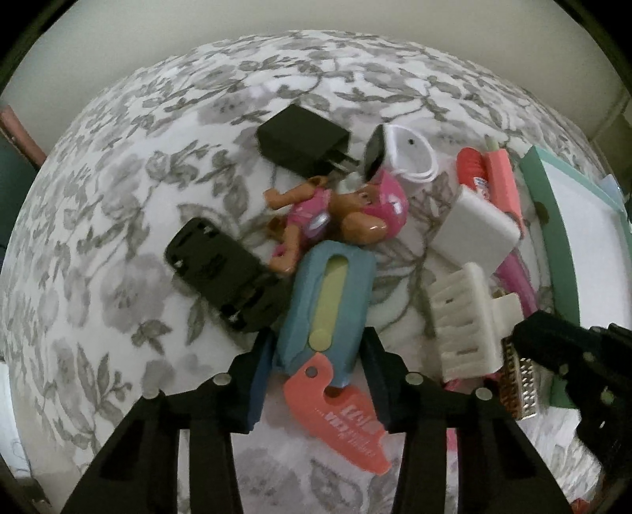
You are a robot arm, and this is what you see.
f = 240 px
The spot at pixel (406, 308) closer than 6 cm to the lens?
No.
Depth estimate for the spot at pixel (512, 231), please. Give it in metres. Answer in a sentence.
The estimated depth of the spot at pixel (512, 231) from the camera is 0.095 m.
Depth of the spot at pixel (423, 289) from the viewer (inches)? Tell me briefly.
The spot at pixel (423, 289) sits 5.1 in from the camera.
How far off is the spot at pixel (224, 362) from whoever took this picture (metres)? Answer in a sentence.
The spot at pixel (224, 362) appears at a camera distance of 0.121 m.
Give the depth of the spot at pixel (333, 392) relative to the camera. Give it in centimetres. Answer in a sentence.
Measured from the camera, the spot at pixel (333, 392) is 10.1 cm away.
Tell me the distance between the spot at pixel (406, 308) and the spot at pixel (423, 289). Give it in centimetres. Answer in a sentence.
In the real scene, the spot at pixel (406, 308) and the spot at pixel (423, 289) are separated by 1.6 cm, point to point.
